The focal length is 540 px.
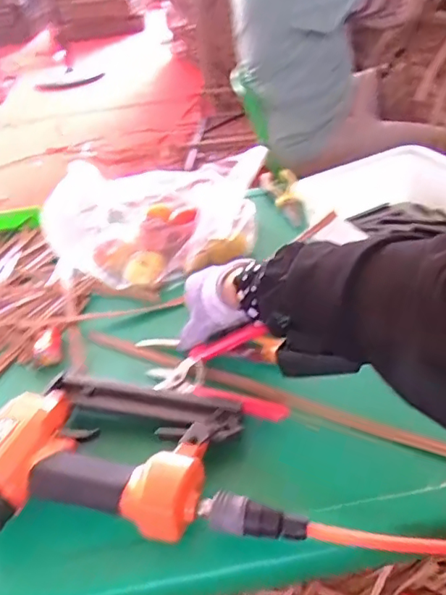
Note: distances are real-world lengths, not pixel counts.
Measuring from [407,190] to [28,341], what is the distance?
52.0cm

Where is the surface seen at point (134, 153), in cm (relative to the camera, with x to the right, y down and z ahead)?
(-36.0, -58.4, 217.7)

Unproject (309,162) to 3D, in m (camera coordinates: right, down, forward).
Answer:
(0.241, -0.376, 1.486)

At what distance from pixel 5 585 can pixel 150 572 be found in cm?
11.7

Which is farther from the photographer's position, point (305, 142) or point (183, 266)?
point (305, 142)

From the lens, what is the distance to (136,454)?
510mm

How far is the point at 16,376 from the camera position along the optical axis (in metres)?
0.599

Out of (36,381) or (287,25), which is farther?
(287,25)

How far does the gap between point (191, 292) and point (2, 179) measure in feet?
5.968

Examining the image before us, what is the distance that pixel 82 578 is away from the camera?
0.432 m

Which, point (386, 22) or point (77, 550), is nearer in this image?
point (77, 550)

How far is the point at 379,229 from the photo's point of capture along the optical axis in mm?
704

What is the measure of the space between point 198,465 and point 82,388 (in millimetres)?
154

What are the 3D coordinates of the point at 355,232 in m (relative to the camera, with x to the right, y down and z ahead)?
(0.152, -0.075, 0.616)

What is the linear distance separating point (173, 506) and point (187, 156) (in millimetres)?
1689

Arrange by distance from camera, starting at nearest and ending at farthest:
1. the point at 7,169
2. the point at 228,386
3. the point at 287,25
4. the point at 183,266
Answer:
the point at 228,386, the point at 183,266, the point at 287,25, the point at 7,169

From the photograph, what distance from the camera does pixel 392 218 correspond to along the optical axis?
0.707 m

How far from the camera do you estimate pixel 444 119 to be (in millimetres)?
1316

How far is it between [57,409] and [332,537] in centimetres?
26.2

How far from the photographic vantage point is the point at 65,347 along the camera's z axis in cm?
60.9

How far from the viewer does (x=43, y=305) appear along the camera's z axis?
27.02 inches

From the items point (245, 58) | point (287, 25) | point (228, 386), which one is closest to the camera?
point (228, 386)

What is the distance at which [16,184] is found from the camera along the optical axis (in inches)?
83.72
